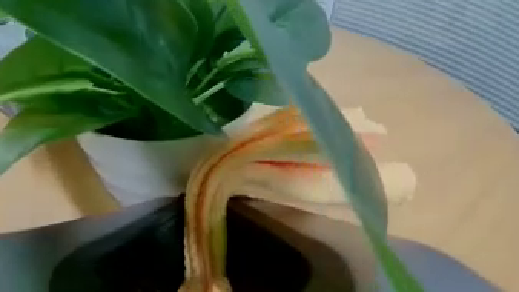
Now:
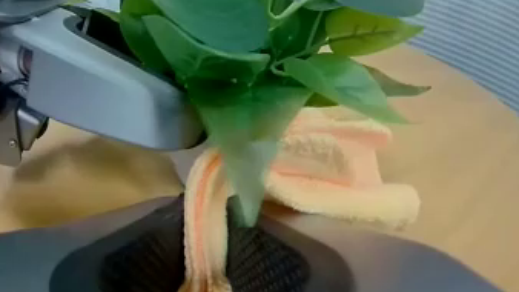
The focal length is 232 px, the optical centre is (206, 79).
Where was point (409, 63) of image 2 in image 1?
[402, 68]
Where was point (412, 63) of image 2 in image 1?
[406, 68]
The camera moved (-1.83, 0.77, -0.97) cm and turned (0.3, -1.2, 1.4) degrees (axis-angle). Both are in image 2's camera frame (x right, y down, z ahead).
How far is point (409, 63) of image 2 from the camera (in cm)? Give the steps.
In image 1: (402, 68)
Lens distortion: too large to triangulate
Depth ~ 44.2 cm
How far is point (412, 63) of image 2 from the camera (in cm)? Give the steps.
In image 1: (406, 68)
Lens distortion: too large to triangulate
Depth ~ 44.7 cm
